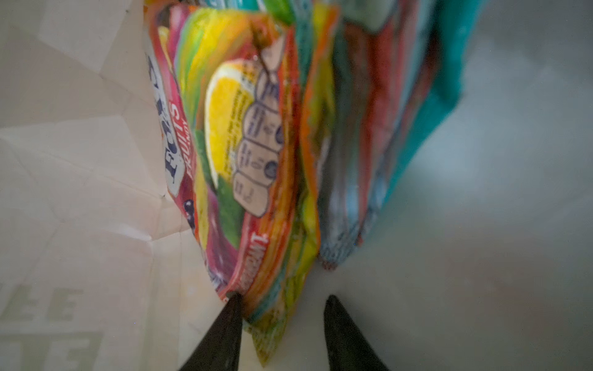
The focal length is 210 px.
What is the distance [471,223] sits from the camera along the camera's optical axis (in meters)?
0.078

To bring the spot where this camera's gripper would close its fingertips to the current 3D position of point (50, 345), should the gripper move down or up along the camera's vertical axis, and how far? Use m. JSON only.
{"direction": "down", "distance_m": 0.022}

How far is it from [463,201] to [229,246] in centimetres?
9.1

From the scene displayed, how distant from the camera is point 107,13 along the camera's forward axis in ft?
0.382

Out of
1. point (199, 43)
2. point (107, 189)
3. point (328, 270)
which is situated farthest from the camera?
point (107, 189)

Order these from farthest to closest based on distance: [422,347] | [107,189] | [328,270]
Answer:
[107,189] > [328,270] > [422,347]

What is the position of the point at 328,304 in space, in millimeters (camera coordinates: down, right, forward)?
(45, 18, 83)

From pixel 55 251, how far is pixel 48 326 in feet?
0.133

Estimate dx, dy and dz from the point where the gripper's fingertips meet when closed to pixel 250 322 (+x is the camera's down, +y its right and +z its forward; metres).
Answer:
(0.008, -0.014, 0.001)

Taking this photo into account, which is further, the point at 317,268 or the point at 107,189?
the point at 107,189

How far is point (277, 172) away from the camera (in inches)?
2.47

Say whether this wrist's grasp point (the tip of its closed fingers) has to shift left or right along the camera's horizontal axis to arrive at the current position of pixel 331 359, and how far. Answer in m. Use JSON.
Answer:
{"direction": "right", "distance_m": 0.020}

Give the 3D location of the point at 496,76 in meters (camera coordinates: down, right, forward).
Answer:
(-0.038, 0.079, 0.077)

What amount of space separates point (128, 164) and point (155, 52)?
0.426ft

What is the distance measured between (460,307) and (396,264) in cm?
2.4

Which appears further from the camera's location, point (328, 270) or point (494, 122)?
point (328, 270)

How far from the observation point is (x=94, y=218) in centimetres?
15.0

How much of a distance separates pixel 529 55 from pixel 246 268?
4.86 inches

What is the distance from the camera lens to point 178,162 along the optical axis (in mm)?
114

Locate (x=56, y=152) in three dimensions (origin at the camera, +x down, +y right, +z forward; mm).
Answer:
(-22, -164, 150)

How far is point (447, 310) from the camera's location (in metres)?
0.080

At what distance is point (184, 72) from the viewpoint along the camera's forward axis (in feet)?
0.220

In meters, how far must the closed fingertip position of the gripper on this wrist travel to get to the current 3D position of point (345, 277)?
0.034

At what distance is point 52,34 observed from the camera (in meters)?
0.113

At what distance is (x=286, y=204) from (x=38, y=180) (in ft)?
0.583

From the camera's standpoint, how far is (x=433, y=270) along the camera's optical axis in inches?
3.29

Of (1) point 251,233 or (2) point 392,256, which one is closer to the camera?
(1) point 251,233
